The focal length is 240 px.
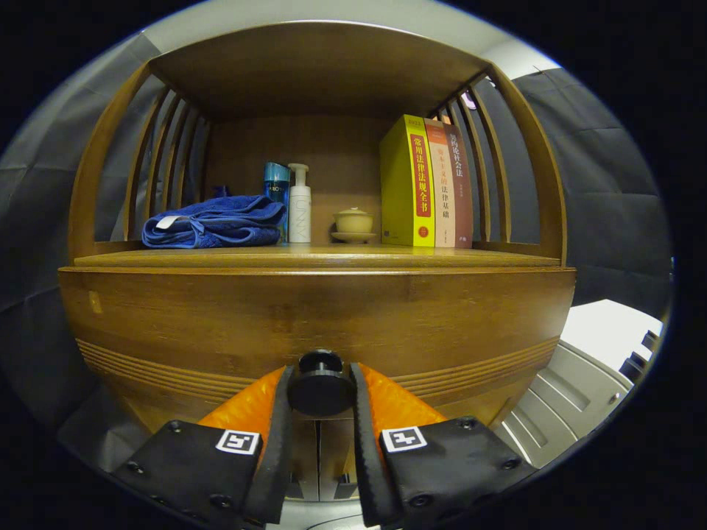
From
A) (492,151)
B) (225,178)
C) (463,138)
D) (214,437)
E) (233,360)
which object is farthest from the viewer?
(225,178)

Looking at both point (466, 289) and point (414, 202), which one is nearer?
point (466, 289)

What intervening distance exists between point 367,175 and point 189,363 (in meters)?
0.523

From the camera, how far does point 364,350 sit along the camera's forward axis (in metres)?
0.160

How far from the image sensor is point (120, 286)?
0.123 metres

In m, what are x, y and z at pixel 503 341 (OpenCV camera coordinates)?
(0.145, 0.080, 0.185)

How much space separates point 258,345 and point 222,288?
5.1 cm

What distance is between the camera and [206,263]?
13.9 centimetres

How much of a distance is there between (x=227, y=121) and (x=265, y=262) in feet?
1.901

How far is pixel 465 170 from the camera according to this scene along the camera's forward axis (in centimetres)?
37.9

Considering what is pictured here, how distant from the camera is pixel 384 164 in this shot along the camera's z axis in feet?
1.604

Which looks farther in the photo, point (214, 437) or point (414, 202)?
point (414, 202)

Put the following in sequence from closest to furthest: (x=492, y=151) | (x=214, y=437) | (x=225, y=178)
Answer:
(x=214, y=437) < (x=492, y=151) < (x=225, y=178)

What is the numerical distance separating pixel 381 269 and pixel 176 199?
1.432 ft

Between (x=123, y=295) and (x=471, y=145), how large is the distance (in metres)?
0.540

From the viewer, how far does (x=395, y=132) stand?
0.400 meters

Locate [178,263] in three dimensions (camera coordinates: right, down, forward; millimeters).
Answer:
(-119, -2, 134)

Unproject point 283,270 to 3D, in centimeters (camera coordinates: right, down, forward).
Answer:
(-4.3, 0.4, 14.7)

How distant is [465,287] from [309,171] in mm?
455

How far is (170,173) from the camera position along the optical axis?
317 mm

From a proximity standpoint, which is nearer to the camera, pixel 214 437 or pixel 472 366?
pixel 214 437

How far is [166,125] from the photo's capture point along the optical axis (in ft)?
0.837

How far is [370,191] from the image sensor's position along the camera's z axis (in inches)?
20.58
